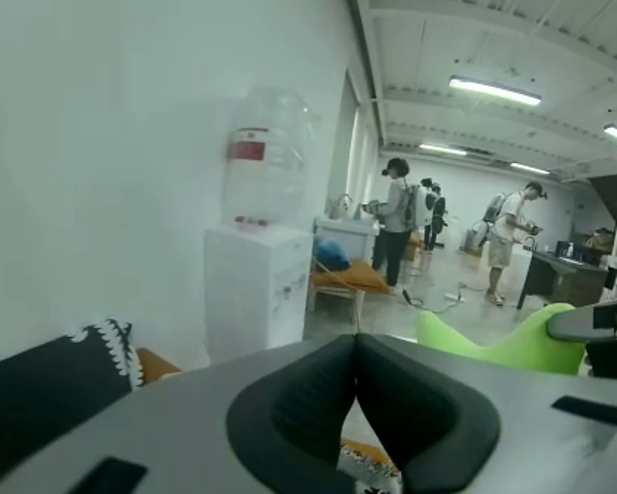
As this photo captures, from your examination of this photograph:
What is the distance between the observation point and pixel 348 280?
1312mm

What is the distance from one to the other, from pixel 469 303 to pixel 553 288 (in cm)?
107.1

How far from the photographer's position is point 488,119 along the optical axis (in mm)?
2835

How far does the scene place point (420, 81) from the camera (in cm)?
249.4

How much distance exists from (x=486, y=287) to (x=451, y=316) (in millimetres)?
1533

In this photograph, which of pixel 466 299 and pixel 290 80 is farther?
pixel 466 299

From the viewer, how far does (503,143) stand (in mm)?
3383

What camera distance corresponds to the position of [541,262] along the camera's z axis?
5.838 ft

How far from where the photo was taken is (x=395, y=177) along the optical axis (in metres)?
2.150

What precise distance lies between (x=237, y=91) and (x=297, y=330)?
97.9 centimetres

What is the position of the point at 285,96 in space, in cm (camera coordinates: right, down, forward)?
(-9.2, -49.9, 65.9)

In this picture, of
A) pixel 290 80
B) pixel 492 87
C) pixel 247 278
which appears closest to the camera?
pixel 247 278

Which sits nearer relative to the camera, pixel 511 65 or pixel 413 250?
pixel 511 65

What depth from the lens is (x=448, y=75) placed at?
2123mm

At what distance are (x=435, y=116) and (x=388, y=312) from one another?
3772 millimetres

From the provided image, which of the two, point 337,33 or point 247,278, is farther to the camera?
point 337,33

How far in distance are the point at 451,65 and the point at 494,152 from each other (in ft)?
9.044

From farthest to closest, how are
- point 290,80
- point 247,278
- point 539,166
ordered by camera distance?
1. point 539,166
2. point 290,80
3. point 247,278

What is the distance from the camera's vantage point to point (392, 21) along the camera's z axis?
149.6 centimetres

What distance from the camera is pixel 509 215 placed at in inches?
80.83

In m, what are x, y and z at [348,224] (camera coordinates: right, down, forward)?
(0.316, -0.180, 1.738)

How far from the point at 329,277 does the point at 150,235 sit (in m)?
0.922

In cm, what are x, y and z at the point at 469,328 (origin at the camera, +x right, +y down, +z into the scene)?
(145.9, 80.7, 170.7)
